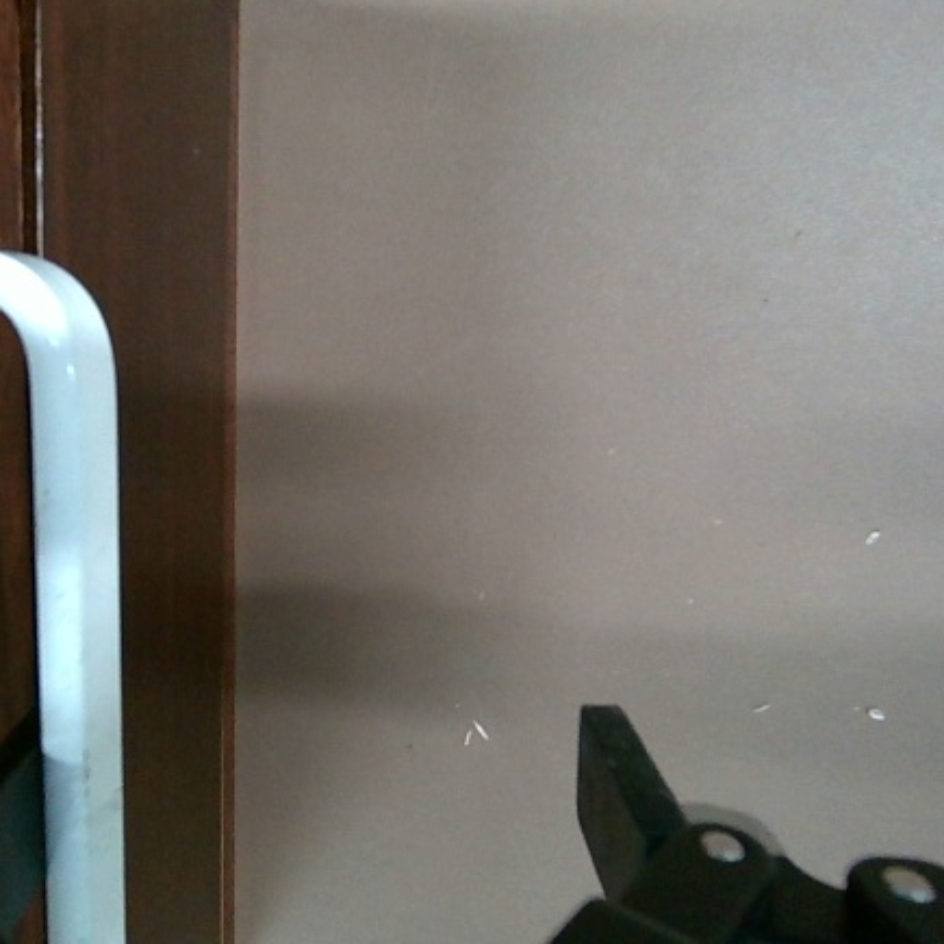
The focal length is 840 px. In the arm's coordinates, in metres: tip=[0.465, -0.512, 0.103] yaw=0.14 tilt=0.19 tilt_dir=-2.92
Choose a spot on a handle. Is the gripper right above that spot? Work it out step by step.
Handle: pixel (77, 554)
Where the gripper would land: (418, 585)
Gap right in the image ≈ -0.024 m
Gap up in the image ≈ 0.051 m
Image right, in the arm's axes = (cos(yaw), sin(yaw)) = (cos(0.14), sin(0.14)) = (0.990, 0.140)
Image up, in the arm's axes = (-sin(yaw), cos(yaw)) = (-0.140, 0.990)
Move = gap right × image right + gap up × image up = -0.024 × (0.990, 0.140) + 0.051 × (-0.140, 0.990) = (-0.031, 0.047) m
Target = tip + move = (0.465, -0.512) + (-0.031, 0.047) = (0.434, -0.465) m
Distance to move = √((-0.031)² + 0.047²) = 0.056 m
Lined up (within 0.02 m)? 0.056 ≥ 0.02, so no
